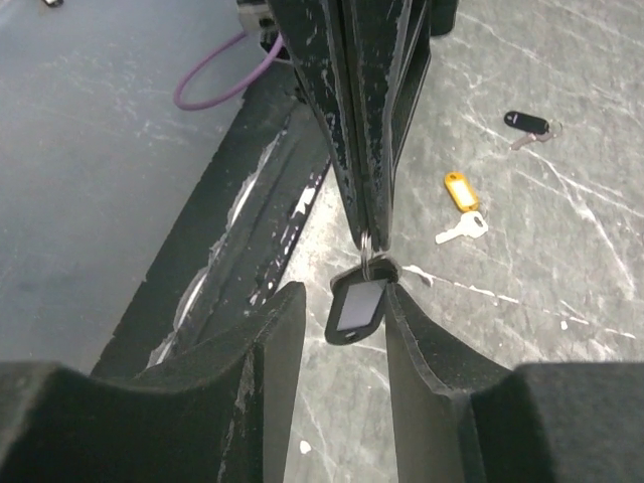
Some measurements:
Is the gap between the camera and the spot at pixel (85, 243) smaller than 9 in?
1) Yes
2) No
2)
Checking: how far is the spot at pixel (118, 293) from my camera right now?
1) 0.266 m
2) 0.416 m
2)
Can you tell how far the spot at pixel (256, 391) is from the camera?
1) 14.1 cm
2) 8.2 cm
2)
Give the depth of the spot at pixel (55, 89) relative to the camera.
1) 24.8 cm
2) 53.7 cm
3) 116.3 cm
2)
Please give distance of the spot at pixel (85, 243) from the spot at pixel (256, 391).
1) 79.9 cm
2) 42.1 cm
2)
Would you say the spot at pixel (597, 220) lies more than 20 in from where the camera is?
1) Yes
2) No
2)
